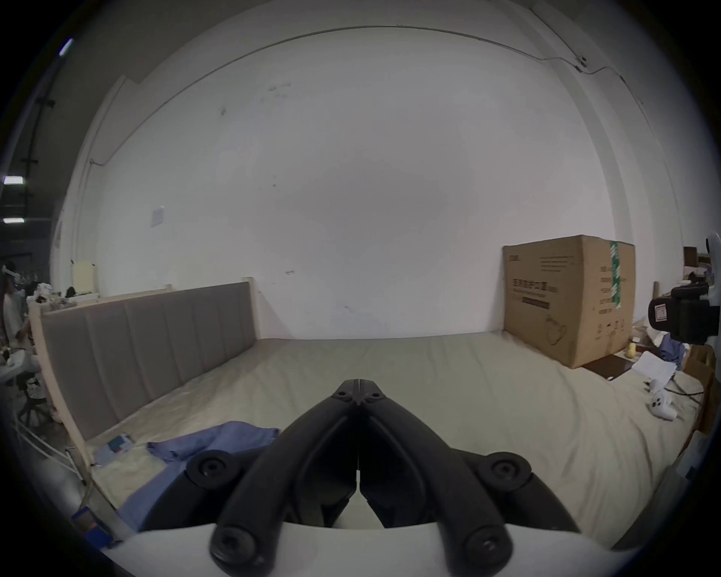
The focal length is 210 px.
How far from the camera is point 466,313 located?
1.13m

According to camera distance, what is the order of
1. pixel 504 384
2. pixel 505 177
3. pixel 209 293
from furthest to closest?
1. pixel 505 177
2. pixel 209 293
3. pixel 504 384

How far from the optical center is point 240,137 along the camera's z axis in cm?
112.4

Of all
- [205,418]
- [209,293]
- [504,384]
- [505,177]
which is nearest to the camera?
[205,418]

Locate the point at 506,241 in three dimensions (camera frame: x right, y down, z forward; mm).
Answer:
(861, -285, 1060)

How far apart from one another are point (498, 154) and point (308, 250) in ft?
4.41

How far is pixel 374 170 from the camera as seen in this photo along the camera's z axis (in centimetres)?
108.9

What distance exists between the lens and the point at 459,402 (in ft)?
1.65

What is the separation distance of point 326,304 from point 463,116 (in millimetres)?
1509

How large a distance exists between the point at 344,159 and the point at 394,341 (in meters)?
1.06

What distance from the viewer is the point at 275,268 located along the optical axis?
1.20 metres

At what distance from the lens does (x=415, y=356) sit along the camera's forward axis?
0.87 metres

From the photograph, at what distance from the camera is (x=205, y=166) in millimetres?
1165

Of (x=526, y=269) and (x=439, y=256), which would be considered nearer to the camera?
(x=526, y=269)

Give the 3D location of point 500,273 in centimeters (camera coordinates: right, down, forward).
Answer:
(82.0, -9.5, 108.4)

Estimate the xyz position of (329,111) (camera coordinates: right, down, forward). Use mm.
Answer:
(-203, -1156, 1063)

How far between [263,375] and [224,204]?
3.779 feet

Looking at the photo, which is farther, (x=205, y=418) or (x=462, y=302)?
(x=462, y=302)

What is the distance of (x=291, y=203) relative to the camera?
3.768ft

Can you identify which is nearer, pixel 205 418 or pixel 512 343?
pixel 205 418

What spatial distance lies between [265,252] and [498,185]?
1.48m

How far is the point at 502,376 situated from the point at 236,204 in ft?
5.46

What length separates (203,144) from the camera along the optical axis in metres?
1.15
